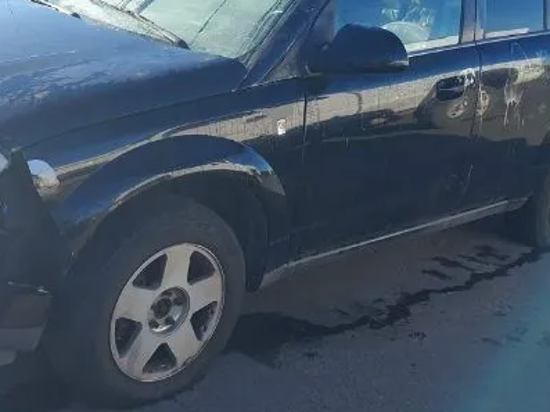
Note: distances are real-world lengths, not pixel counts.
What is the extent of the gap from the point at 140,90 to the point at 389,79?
1238mm

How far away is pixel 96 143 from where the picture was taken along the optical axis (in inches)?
120

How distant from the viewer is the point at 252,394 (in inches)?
144

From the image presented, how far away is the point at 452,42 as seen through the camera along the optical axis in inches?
172

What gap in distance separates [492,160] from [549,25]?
878 mm

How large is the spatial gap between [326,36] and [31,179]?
1395 mm

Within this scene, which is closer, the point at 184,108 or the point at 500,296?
the point at 184,108

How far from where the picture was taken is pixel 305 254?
3953 millimetres

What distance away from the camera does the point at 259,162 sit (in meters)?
3.51

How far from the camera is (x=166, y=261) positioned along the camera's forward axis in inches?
132

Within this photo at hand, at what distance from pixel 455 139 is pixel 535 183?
104cm

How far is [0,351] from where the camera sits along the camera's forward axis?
120 inches

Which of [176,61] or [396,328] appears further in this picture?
[396,328]

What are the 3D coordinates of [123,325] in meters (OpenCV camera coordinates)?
(-0.54, 0.43, 3.33)

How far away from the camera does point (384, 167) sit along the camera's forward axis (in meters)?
4.09

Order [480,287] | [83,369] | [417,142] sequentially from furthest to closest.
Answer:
[480,287], [417,142], [83,369]

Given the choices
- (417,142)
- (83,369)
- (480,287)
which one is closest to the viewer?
(83,369)

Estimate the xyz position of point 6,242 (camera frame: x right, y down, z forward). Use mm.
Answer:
(-849, 113, 2911)

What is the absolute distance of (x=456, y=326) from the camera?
447 centimetres

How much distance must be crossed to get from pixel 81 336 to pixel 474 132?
2293 mm

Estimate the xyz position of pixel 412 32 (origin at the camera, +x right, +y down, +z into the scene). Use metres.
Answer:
(0.62, -0.79, 4.20)

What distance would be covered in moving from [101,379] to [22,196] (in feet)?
2.52
